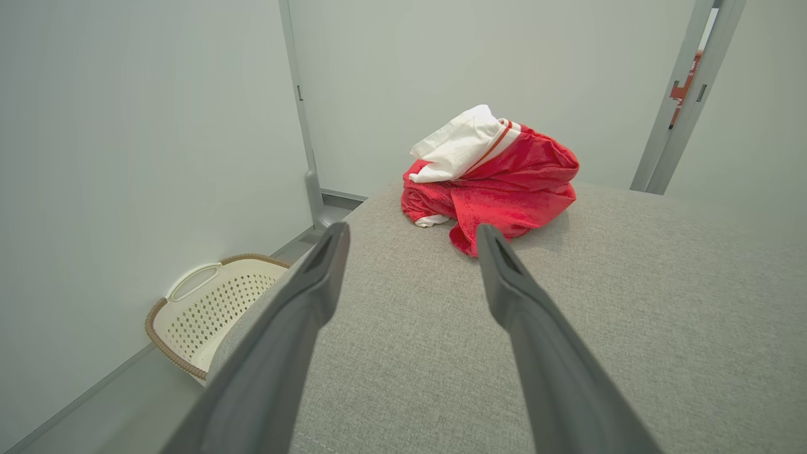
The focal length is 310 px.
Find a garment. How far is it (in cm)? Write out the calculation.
Pixel: (498, 183)
Edge pixels: (416, 143), (551, 220)
Size in the image = √((551 − 416)² + (220 − 143)²) = 155 px
Real size ≈ 18.1 cm
Depth = focal length × real size / size in the image = 310 × 18.1 / 155 = 36.2 cm
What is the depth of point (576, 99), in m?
0.70
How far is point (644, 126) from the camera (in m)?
0.67
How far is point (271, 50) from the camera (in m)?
0.65
